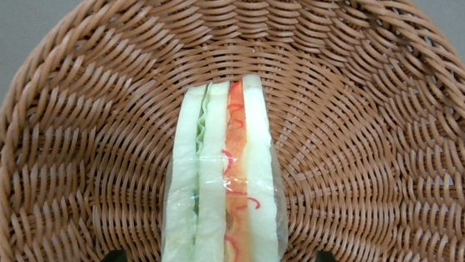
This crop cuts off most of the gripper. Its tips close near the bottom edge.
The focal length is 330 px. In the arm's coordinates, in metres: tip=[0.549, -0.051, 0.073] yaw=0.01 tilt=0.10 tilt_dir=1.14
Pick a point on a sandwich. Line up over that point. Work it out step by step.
Sandwich: at (222, 225)
Where the gripper would land: (224, 257)
Offset right in the picture ≈ 0.000 m
Offset up in the picture ≈ 0.025 m
Picture right, in the arm's axes = (cos(yaw), sin(yaw)) = (cos(0.01), sin(0.01)) = (1.000, 0.010)
Picture up, in the arm's axes = (-sin(yaw), cos(yaw)) = (-0.010, 1.000)
Move = offset right * picture right + offset up * picture up = 0.000 * (1.000, 0.010) + 0.025 * (-0.010, 1.000) = (0.000, 0.025) m
Goal = tip + move = (0.549, -0.051) + (0.000, 0.025) = (0.549, -0.026) m
Distance to move = sqrt(0.000^2 + 0.025^2) = 0.025 m
Lined up to begin with (within 0.02 m)? 0.025 >= 0.02, so no
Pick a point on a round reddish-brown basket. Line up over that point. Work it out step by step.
Round reddish-brown basket: at (371, 133)
Where the gripper would land: (224, 257)
Offset right in the picture ≈ 0.100 m
Offset up in the picture ≈ 0.061 m
Picture right, in the arm's axes = (cos(yaw), sin(yaw)) = (cos(0.01), sin(0.01)) = (1.000, 0.010)
Picture up, in the arm's axes = (-sin(yaw), cos(yaw)) = (-0.010, 1.000)
Move = offset right * picture right + offset up * picture up = 0.100 * (1.000, 0.010) + 0.061 * (-0.010, 1.000) = (0.099, 0.062) m
Goal = tip + move = (0.549, -0.051) + (0.099, 0.062) = (0.648, 0.011) m
Distance to move = sqrt(0.099^2 + 0.062^2) = 0.117 m
Lined up to begin with (within 0.02 m)? 0.117 >= 0.02, so no
